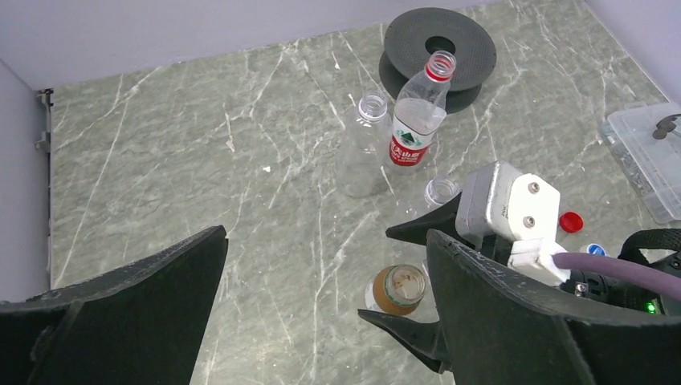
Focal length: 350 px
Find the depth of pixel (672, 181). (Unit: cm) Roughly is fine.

56 cm

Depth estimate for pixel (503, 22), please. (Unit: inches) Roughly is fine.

29 in

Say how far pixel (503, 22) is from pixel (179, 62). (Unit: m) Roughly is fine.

0.67 m

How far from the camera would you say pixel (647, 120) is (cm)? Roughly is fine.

60 cm

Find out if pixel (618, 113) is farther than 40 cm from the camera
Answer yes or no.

yes

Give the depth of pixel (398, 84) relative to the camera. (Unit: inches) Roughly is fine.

24 in

